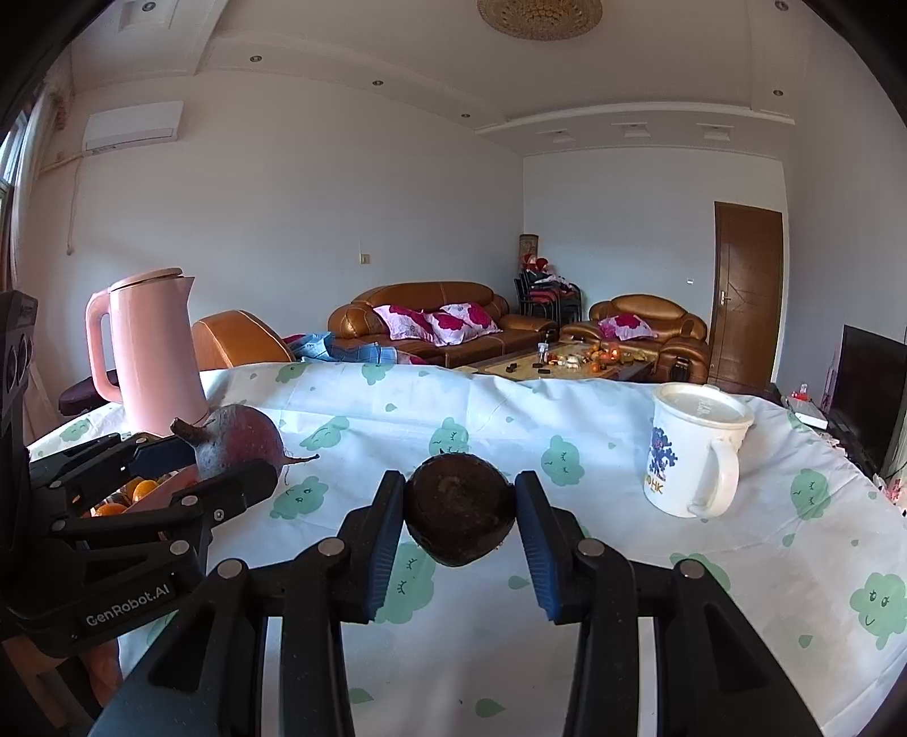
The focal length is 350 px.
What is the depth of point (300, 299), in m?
2.498
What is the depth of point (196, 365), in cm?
39.9
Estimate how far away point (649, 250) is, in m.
3.409
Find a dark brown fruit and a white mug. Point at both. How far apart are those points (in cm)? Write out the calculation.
Dark brown fruit: at (458, 500), depth ≈ 11.2 cm
White mug: at (700, 426), depth ≈ 21.3 cm
Gap across the image ≈ 18.1 cm
Depth gap = 21.3 - 11.2 = 10.1 cm
Straight-line distance = √(gap across the image² + depth gap²) = √(18.1² + 10.1²) = 20.7 cm
